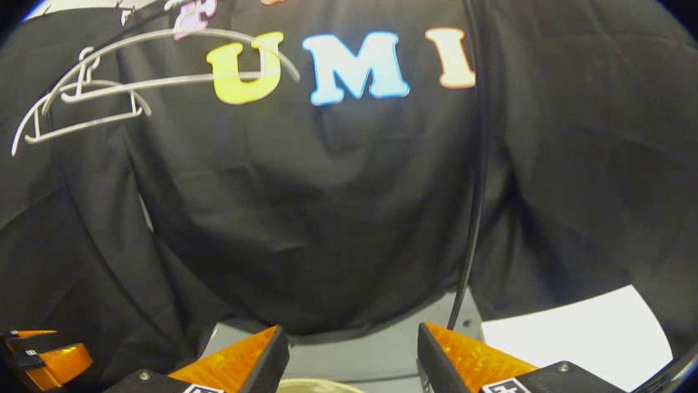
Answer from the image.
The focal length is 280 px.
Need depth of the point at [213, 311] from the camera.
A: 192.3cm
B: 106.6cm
B
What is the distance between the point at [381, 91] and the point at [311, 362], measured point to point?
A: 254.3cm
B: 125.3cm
B
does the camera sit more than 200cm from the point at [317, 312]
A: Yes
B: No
B
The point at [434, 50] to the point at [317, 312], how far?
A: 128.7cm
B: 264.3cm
A
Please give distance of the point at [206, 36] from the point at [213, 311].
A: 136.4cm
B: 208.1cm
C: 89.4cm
A
